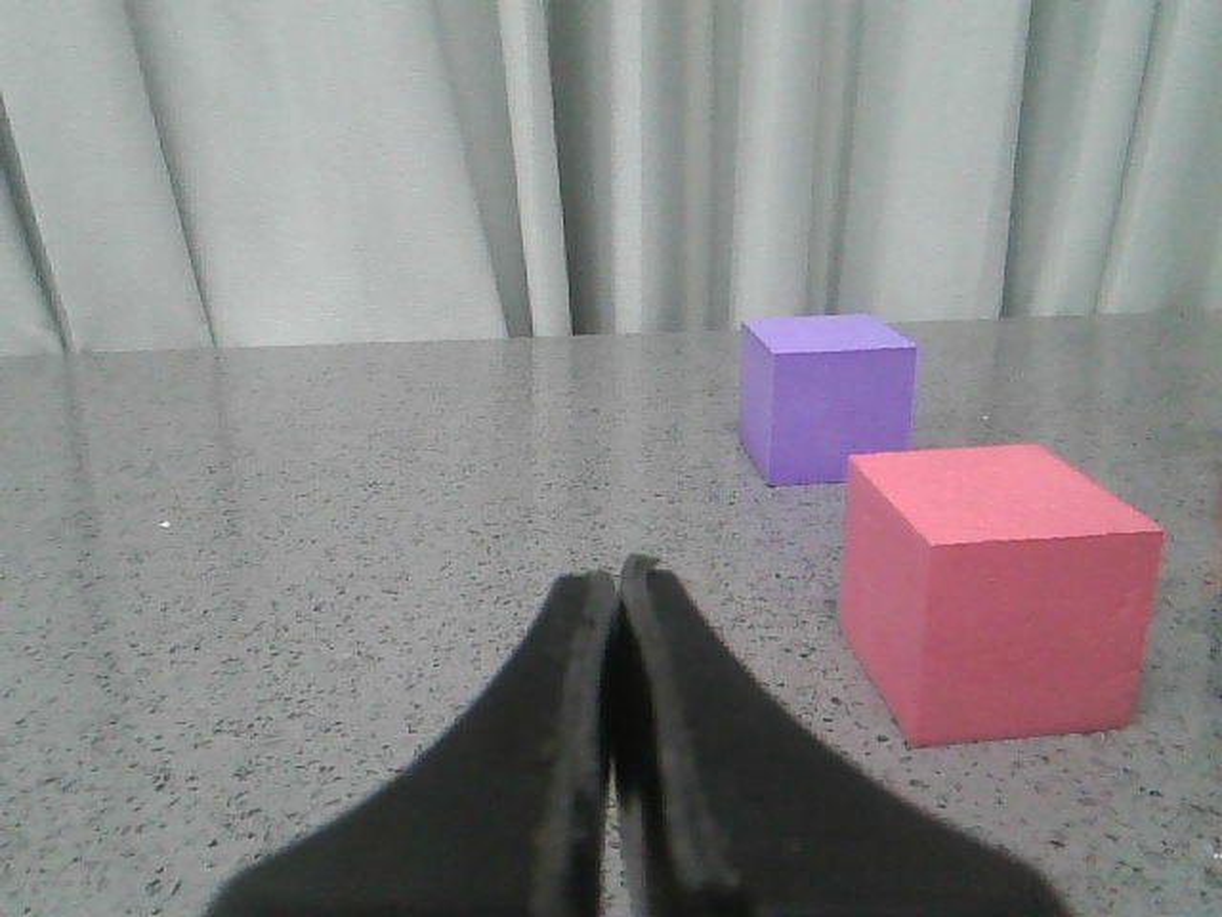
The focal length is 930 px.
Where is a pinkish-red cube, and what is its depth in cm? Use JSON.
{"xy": [999, 577], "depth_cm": 23.1}
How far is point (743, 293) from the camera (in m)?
0.666
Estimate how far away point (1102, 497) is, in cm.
24.8
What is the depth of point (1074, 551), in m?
0.230
